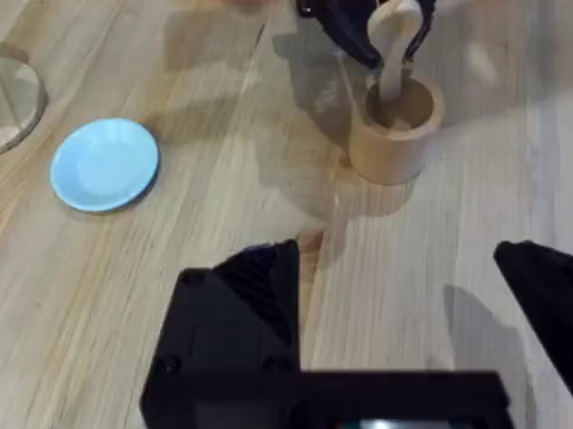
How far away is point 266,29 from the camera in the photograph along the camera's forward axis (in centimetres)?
38.9

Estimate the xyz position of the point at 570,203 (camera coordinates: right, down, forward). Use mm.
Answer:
(201, -8, 302)

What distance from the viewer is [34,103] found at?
1.178 ft

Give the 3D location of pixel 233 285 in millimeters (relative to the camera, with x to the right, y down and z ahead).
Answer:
(-19, 26, 157)

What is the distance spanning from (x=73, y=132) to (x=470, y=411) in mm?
335

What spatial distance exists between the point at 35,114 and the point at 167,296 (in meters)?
0.19

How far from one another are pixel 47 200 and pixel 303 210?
19.1 centimetres

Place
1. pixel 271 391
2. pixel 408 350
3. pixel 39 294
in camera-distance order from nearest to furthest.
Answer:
pixel 271 391
pixel 408 350
pixel 39 294

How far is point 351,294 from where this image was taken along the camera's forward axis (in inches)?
11.19

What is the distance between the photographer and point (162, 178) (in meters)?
0.33

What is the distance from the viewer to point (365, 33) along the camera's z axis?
0.23m

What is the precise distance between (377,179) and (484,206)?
77mm

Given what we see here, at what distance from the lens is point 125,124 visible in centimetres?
33.9

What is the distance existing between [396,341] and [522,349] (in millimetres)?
77

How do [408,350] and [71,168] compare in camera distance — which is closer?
[408,350]

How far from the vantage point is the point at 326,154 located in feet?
1.09

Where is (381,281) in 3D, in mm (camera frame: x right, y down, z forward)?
(63, 45, 287)

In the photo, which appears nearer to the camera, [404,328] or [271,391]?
[271,391]

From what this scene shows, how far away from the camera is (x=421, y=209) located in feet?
1.01

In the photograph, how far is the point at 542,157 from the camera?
12.53 inches

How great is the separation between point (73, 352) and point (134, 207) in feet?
0.34

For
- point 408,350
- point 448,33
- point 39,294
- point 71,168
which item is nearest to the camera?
point 408,350

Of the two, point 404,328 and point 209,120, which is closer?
point 404,328
